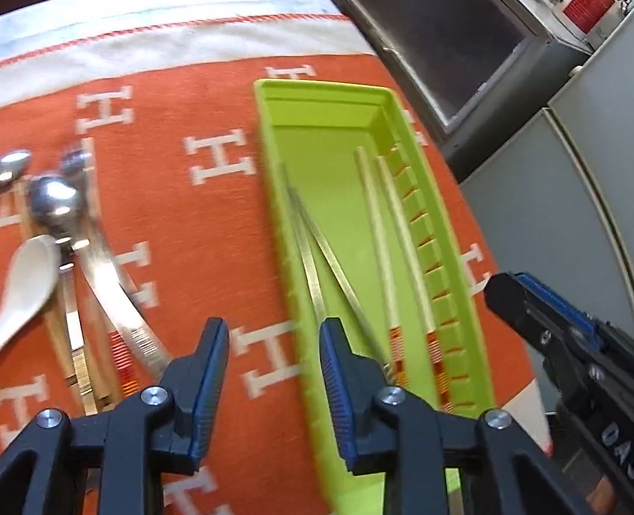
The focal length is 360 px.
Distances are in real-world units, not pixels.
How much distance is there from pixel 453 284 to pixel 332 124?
16.3 cm

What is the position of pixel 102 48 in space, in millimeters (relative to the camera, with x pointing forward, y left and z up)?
(257, 202, 201)

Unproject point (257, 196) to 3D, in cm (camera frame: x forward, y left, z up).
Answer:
(25.4, 4.3, 4.4)

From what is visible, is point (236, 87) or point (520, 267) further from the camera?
point (520, 267)

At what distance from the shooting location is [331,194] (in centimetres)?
27.2

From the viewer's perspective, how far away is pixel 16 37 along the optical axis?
0.233 meters

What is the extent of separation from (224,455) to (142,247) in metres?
0.143

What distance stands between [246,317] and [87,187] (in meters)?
0.143

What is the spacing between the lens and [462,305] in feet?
0.749

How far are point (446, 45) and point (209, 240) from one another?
0.662 meters

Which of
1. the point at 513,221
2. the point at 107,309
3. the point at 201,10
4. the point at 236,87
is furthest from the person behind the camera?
the point at 513,221

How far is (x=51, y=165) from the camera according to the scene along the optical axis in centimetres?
20.9

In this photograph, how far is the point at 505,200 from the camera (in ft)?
2.086

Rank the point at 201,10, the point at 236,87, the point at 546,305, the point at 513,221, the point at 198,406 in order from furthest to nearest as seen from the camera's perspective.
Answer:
1. the point at 513,221
2. the point at 201,10
3. the point at 236,87
4. the point at 546,305
5. the point at 198,406

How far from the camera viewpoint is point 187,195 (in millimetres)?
238

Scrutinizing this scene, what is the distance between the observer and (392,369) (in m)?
0.236

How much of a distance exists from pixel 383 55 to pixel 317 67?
0.560m

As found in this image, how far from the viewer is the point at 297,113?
270mm

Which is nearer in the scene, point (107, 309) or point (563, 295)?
point (107, 309)

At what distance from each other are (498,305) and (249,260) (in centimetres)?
15.7

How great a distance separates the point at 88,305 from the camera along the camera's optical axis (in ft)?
0.628

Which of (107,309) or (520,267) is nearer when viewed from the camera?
(107,309)

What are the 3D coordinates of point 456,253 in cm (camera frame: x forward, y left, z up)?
(23.3, -9.6, 0.2)
